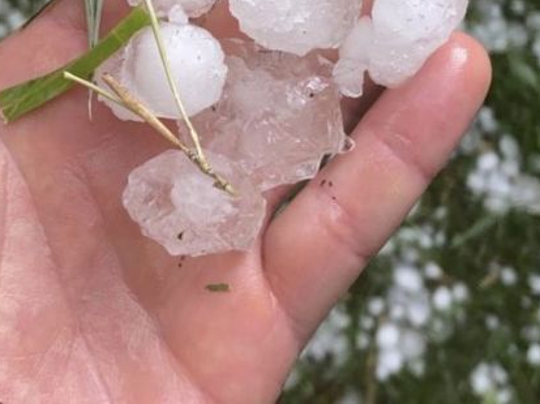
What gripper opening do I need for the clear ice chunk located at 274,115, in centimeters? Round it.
around 3 centimeters
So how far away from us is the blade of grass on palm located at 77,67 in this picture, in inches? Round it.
around 12 inches
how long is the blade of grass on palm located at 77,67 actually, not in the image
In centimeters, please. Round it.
around 3 centimeters
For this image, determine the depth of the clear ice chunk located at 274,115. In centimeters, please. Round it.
around 31 centimeters
